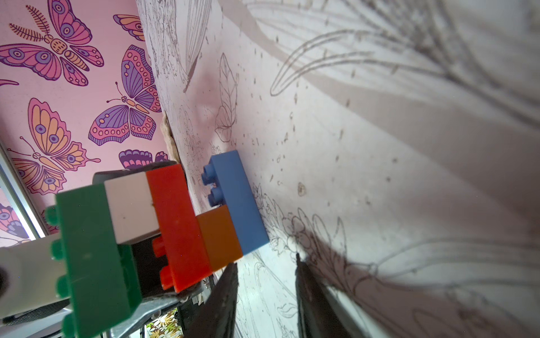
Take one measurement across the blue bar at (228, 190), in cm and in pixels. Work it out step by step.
Actual span ≈ 6.2 cm
Opposite edges: (215, 155), (250, 251)
Span in pixels = √((250 − 215)² + (251 − 155)²) = 102 px
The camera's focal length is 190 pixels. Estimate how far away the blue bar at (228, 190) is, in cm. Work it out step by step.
Distance from the camera = focal length × actual span / span in pixels = 190 × 6.2 / 102 = 11.5 cm
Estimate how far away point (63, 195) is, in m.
0.090
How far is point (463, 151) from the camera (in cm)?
3.7
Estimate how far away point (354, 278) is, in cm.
6.9
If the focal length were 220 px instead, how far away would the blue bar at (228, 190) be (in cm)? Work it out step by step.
Distance from the camera = focal length × actual span / span in pixels = 220 × 6.2 / 102 = 13.4 cm
